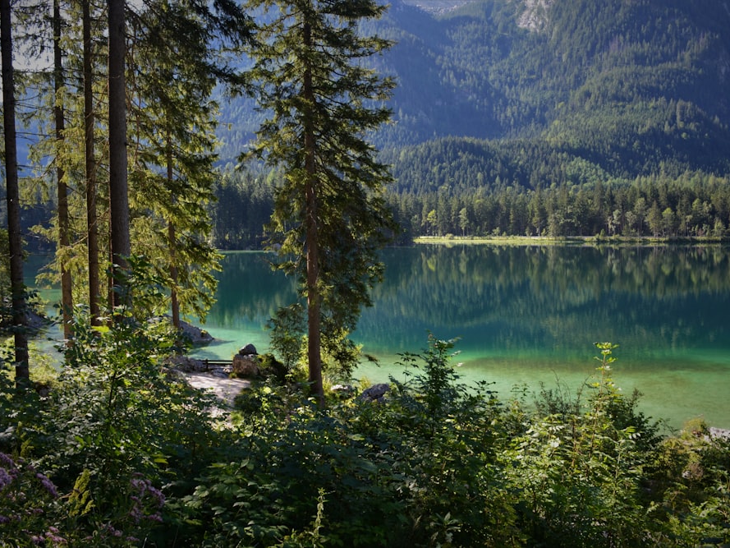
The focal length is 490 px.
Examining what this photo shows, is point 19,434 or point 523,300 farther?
point 523,300

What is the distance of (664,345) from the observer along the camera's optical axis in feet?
89.7

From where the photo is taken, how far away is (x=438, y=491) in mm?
4090

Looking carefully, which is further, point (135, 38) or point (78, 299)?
point (78, 299)

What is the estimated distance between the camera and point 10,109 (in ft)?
29.0

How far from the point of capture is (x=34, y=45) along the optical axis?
967 cm

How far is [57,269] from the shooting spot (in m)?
12.6

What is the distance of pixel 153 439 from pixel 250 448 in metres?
0.75

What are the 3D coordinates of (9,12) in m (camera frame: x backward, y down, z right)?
(-8.57, -4.53, -6.16)

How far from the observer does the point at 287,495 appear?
136 inches

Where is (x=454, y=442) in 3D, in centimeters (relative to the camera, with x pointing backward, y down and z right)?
(-436, 148, 79)

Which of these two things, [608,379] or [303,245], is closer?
[608,379]

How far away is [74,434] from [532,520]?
3634mm

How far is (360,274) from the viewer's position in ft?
44.0

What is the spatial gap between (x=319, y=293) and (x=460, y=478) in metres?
8.88

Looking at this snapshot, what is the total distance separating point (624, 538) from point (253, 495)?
3.18m

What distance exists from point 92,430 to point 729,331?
37.2 metres

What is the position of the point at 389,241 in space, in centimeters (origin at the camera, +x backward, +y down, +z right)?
(-1317, -88, 66)

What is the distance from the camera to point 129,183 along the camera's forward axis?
30.4 ft

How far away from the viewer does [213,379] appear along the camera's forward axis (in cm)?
1646

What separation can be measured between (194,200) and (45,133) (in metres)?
5.01

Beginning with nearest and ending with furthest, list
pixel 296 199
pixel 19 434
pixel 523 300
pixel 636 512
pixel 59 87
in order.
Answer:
1. pixel 19 434
2. pixel 636 512
3. pixel 59 87
4. pixel 296 199
5. pixel 523 300

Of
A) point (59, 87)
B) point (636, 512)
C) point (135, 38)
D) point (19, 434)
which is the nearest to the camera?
point (19, 434)
